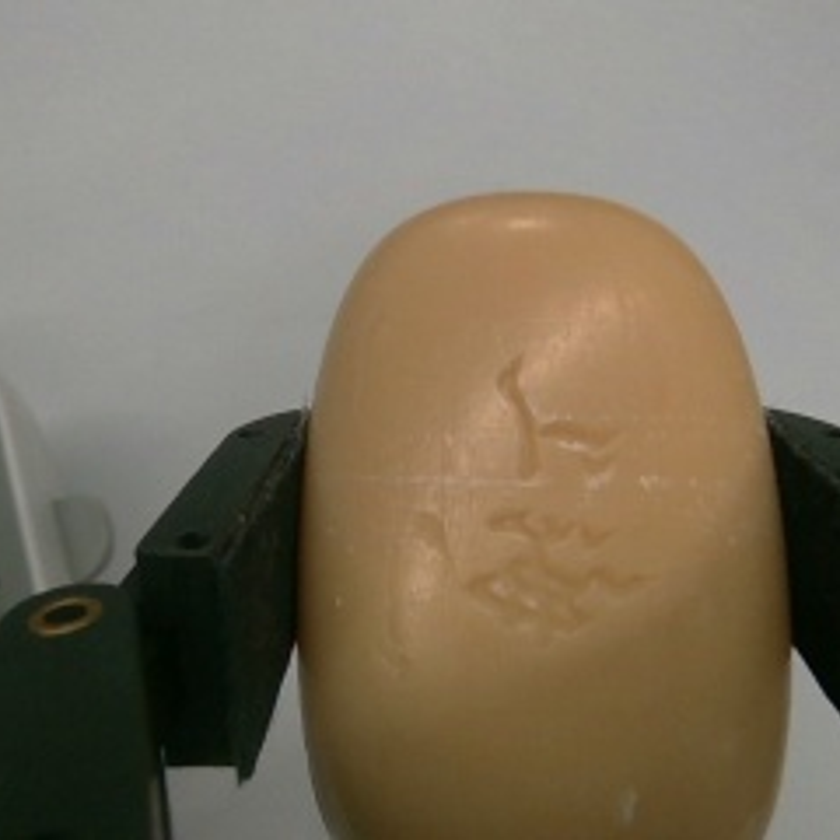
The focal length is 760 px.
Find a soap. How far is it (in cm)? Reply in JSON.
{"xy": [547, 638], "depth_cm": 7.3}
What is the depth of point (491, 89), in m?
0.29
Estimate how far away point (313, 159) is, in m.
0.27
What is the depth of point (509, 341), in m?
0.08
